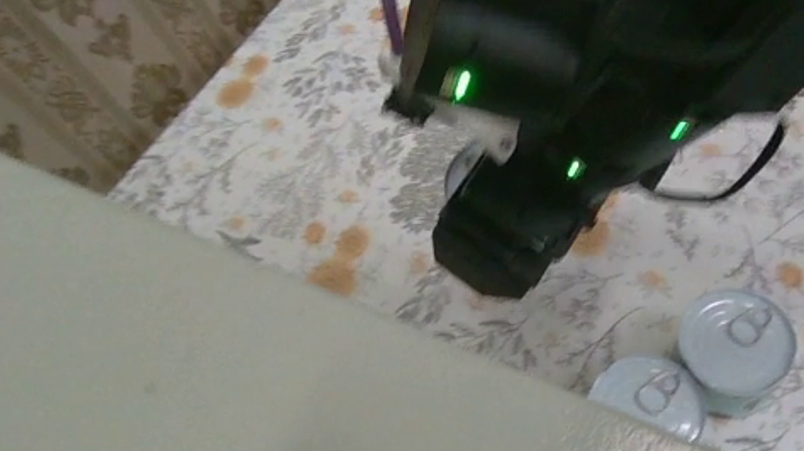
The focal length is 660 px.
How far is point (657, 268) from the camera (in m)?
0.532
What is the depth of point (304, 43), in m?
0.715
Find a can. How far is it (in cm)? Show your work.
Pixel: (735, 345)
Endpoints: (712, 293), (764, 396)
Apparent size = sqrt((764 - 712)^2 + (396 - 293)^2) = 115 px
Actual size: about 7.5 cm
Distance = focal length * actual size / apparent size = 660 * 7.5 / 115 = 43.0 cm
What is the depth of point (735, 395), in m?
0.423
